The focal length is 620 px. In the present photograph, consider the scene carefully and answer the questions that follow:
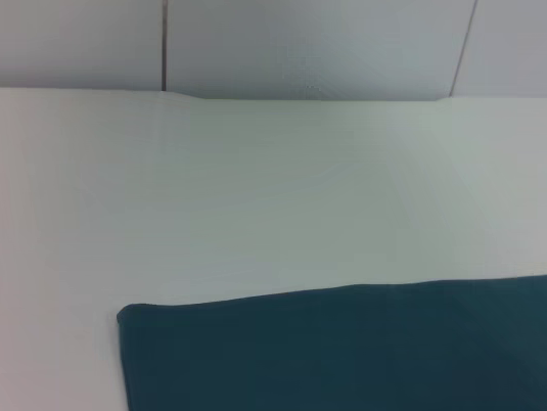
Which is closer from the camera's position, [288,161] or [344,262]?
[344,262]

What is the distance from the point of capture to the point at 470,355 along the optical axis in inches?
16.47

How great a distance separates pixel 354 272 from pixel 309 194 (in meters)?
0.119

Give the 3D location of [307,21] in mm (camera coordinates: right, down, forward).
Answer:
(39, -216, 743)

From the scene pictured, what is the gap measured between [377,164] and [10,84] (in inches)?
17.47

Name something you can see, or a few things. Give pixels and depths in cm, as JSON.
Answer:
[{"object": "shirt", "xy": [368, 375], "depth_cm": 39.2}, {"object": "pale panelled wall", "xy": [164, 29], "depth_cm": 73.9}]

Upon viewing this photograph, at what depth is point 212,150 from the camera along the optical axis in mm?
639

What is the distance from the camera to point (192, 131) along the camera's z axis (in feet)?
2.218

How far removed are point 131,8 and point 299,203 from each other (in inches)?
13.11

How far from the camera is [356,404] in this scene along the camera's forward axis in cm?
37.1

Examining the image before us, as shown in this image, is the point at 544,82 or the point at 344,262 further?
the point at 544,82

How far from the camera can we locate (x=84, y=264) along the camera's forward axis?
18.10 inches

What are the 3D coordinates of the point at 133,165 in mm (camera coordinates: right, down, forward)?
(-135, -39, 598)

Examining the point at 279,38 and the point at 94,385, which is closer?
the point at 94,385

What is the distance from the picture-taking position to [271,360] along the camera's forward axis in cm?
39.3

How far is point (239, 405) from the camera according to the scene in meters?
0.360

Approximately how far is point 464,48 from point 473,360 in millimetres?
516

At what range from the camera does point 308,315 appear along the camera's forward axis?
1.423 feet
